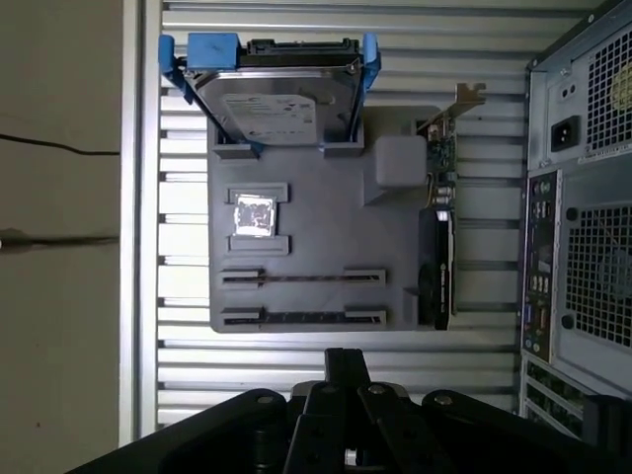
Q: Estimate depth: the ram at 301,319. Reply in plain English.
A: It's 0.355 metres away.
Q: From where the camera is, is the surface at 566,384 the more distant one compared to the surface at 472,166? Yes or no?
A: No
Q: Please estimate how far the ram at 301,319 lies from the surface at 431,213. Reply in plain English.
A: I get 0.148 metres.
